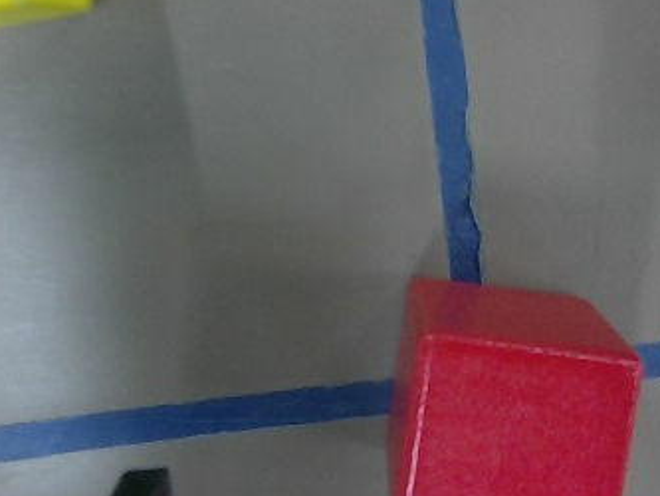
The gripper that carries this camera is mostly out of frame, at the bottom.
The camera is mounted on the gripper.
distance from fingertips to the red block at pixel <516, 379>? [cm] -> 4.1
